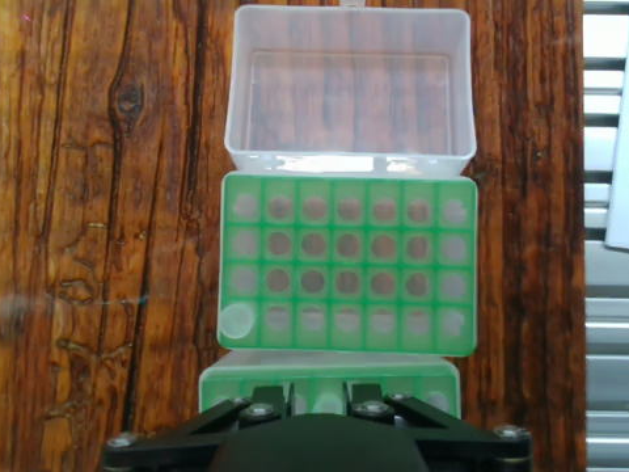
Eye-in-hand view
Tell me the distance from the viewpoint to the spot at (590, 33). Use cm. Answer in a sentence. Along the camera's viewing axis, the spot at (590, 33) is 41.2 centimetres out.
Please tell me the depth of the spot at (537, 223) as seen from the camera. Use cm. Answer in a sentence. The distance from the camera to the spot at (537, 223) is 41.1 centimetres.
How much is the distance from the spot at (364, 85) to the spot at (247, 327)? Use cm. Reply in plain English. Straight-line distance, the spot at (364, 85) to the spot at (247, 327): 21.1 centimetres.
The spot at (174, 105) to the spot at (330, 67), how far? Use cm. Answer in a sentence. The spot at (330, 67) lies at a distance from the spot at (174, 105) of about 11.3 centimetres.
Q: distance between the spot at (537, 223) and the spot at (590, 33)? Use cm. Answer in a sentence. The estimated distance from the spot at (590, 33) to the spot at (537, 223) is 13.8 centimetres.
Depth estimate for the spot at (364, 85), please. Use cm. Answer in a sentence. The distance from the camera to the spot at (364, 85) comes out to 41.3 centimetres.
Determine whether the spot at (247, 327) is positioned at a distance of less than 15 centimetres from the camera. No
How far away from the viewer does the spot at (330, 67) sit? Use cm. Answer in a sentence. The spot at (330, 67) has a depth from the camera of 41.2 centimetres.
